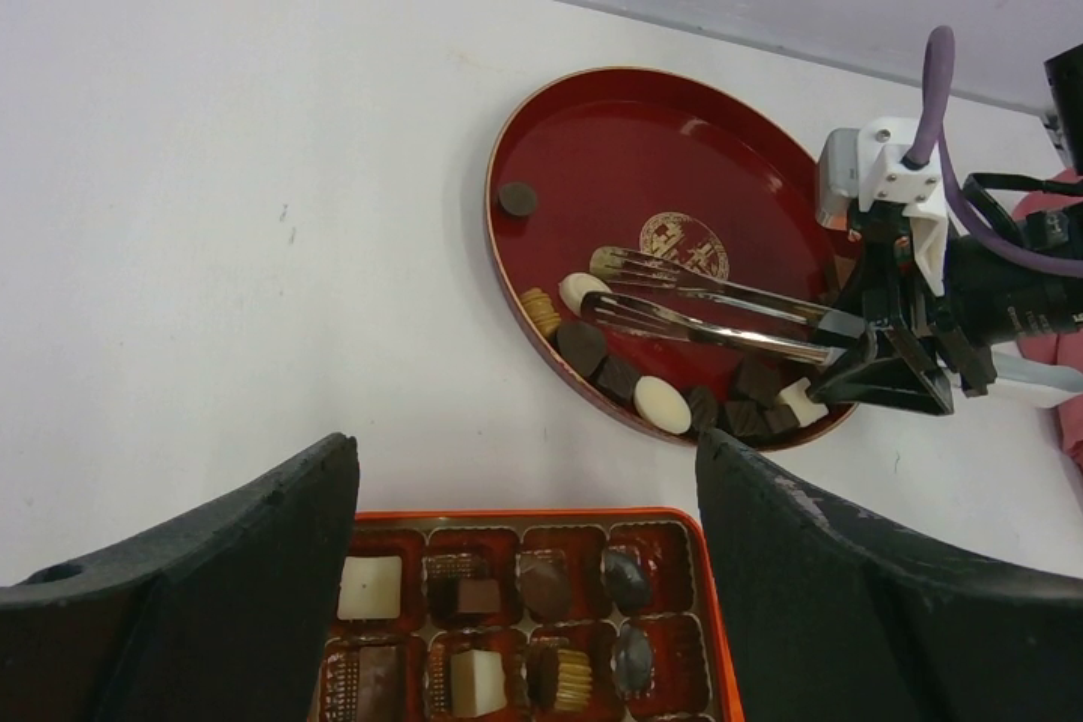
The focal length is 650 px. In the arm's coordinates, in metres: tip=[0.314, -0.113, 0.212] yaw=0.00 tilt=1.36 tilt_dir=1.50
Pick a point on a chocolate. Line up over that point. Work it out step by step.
Chocolate: pixel (578, 339)
Going straight down, the gripper lands at: (416, 565)
Gap right in the image ≈ 0.085 m
Gap up in the image ≈ 0.133 m
Image right, in the arm's axes = (cos(yaw), sin(yaw)) = (cos(0.00), sin(0.00)) = (1.000, 0.000)
Image up, in the arm's axes = (-sin(yaw), cos(yaw)) = (0.000, 1.000)
Move = gap right × image right + gap up × image up = 0.085 × (1.000, 0.000) + 0.133 × (0.000, 1.000) = (0.085, 0.133) m
Goal = tip + move = (0.314, -0.113) + (0.085, 0.133) = (0.399, 0.020) m
Length of the move = √(0.085² + 0.133²) = 0.158 m
Already lined up (within 0.02 m)? 0.158 ≥ 0.02, so no
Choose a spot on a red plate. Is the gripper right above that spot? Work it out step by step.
Red plate: pixel (662, 172)
Going straight down, the gripper lands at: (416, 565)
Gap right in the image ≈ 0.164 m
Gap up in the image ≈ 0.294 m
Image right, in the arm's axes = (cos(yaw), sin(yaw)) = (cos(0.00), sin(0.00)) = (1.000, 0.000)
Image up, in the arm's axes = (-sin(yaw), cos(yaw)) = (0.000, 1.000)
Move = gap right × image right + gap up × image up = 0.164 × (1.000, 0.000) + 0.294 × (0.000, 1.000) = (0.164, 0.294) m
Goal = tip + move = (0.314, -0.113) + (0.164, 0.294) = (0.478, 0.181) m
Length of the move = √(0.164² + 0.294²) = 0.337 m
Lined up (within 0.02 m)? 0.337 ≥ 0.02, so no
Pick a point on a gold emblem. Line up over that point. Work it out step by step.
Gold emblem: pixel (676, 236)
Going straight down, the gripper lands at: (416, 565)
Gap right in the image ≈ 0.169 m
Gap up in the image ≈ 0.238 m
Image right, in the arm's axes = (cos(yaw), sin(yaw)) = (cos(0.00), sin(0.00)) = (1.000, 0.000)
Image up, in the arm's axes = (-sin(yaw), cos(yaw)) = (0.000, 1.000)
Move = gap right × image right + gap up × image up = 0.169 × (1.000, 0.000) + 0.238 × (0.000, 1.000) = (0.169, 0.238) m
Goal = tip + move = (0.314, -0.113) + (0.169, 0.238) = (0.483, 0.125) m
Length of the move = √(0.169² + 0.238²) = 0.292 m
Already lined up (within 0.02 m)? 0.292 ≥ 0.02, so no
